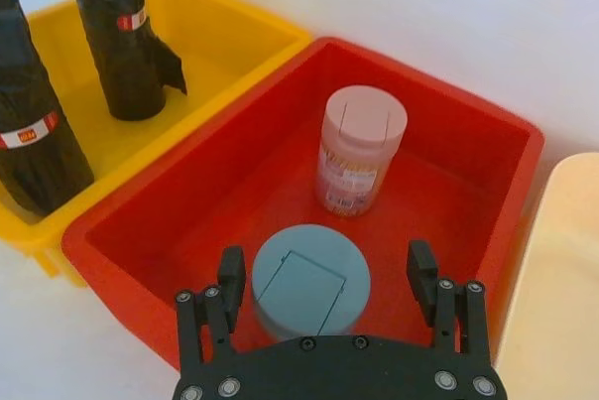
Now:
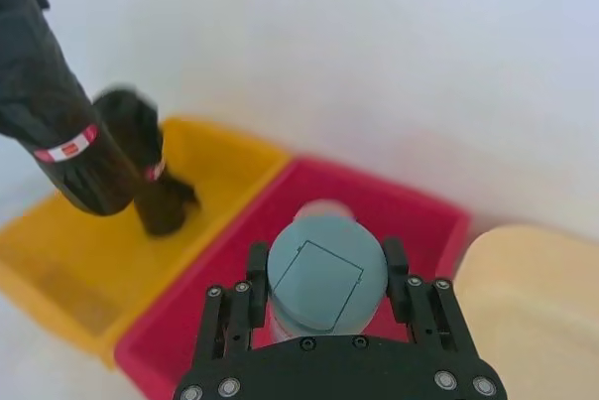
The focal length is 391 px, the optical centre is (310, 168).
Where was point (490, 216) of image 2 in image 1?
[567, 137]
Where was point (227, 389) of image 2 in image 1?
on the gripper
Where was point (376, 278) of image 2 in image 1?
moved
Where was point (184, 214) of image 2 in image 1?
[164, 99]
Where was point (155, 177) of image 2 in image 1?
[133, 27]
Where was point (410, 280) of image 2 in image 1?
on the gripper
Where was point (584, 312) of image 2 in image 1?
out of view
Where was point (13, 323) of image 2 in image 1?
out of view
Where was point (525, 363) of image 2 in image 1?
[582, 314]
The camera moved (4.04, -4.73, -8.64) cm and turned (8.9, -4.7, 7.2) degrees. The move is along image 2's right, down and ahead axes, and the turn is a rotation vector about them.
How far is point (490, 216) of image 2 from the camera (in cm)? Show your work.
Match in image 1: (567, 137)
Lens distortion: small
With the camera's turn undone = (567, 137) rotated by (-8.9, 4.7, -7.2) degrees = (611, 162)
Shift in x = 611 - 490 = 121 px
Pixels from centre = 611 - 310 = 301 px
Depth = (focal length × move right - pixels from centre × move ahead) / shift = (391 × 4.04 - 301 × (-8.64)) / 121 = (1579.64 - (-2600.64)) / 121 = 4180.28 / 121 = 34.5 cm
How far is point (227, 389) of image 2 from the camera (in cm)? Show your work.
Match in image 1: it moves with the camera, so can't triangulate
Depth ≈ 9.7 cm
